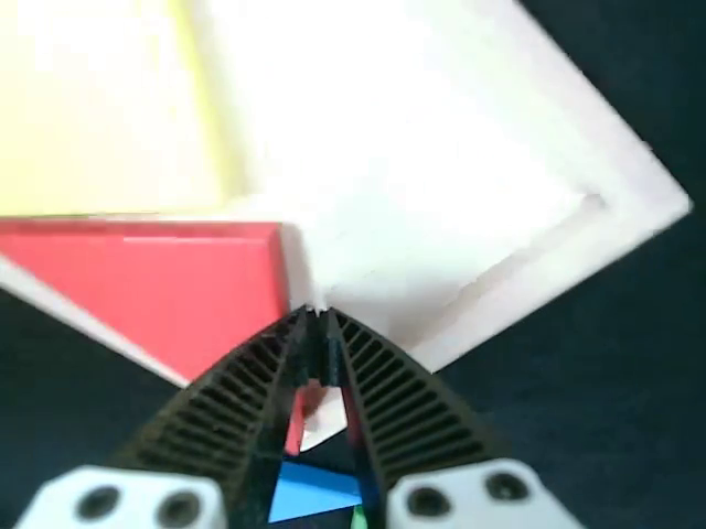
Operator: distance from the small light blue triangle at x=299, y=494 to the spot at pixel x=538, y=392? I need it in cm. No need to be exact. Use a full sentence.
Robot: The small light blue triangle at x=299, y=494 and the spot at pixel x=538, y=392 are 9 cm apart.
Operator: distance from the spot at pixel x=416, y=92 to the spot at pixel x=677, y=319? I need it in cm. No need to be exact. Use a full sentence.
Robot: The spot at pixel x=416, y=92 and the spot at pixel x=677, y=319 are 9 cm apart.
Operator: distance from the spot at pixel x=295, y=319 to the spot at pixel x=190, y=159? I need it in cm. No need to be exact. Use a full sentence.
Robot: The spot at pixel x=295, y=319 and the spot at pixel x=190, y=159 are 4 cm apart.
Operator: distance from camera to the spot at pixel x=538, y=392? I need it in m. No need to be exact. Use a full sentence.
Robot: Looking through the camera, the spot at pixel x=538, y=392 is about 0.14 m away.
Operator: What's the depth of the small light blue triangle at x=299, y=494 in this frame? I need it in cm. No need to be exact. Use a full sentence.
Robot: The small light blue triangle at x=299, y=494 lies at roughly 17 cm from the camera.
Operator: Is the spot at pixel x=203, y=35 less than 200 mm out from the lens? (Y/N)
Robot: Y
